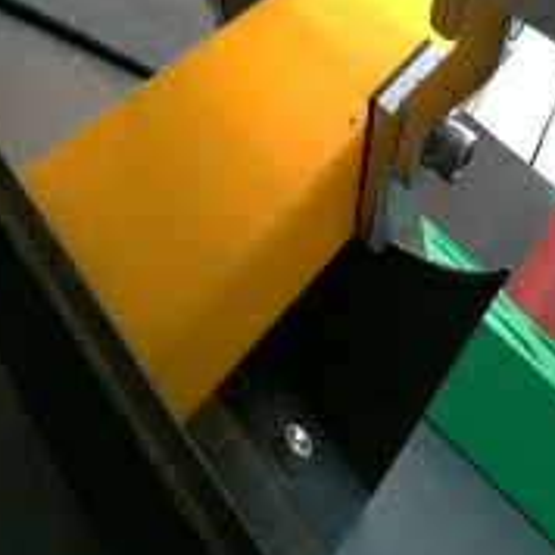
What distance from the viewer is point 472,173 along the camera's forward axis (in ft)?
1.821

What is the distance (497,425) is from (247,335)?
0.183m

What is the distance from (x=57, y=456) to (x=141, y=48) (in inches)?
12.69

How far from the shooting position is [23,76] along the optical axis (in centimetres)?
23.7

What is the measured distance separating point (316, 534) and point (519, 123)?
1201 millimetres

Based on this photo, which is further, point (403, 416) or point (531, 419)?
point (531, 419)

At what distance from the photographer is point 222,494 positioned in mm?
68

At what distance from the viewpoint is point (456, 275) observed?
143mm

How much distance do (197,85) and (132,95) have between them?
0.015 metres

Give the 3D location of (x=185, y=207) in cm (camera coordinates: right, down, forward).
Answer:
(-1.8, -1.1, 9.9)

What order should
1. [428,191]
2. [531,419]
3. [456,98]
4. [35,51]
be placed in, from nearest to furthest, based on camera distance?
1. [456,98]
2. [531,419]
3. [35,51]
4. [428,191]

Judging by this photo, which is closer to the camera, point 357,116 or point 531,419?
point 357,116

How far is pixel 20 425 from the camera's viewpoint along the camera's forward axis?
0.348 ft

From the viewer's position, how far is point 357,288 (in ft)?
0.518

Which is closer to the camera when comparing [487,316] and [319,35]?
[319,35]

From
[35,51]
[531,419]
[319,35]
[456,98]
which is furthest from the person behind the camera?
[35,51]

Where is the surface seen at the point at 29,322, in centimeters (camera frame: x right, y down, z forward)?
(-5.5, 0.7, 10.9)

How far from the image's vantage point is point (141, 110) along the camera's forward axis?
108 mm

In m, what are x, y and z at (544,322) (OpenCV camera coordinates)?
(0.219, 0.028, 0.393)

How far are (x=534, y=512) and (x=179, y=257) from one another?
0.232 metres

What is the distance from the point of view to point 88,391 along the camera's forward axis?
8.5cm

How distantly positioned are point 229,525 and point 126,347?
0.083 feet

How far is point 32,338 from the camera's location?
11.5 cm
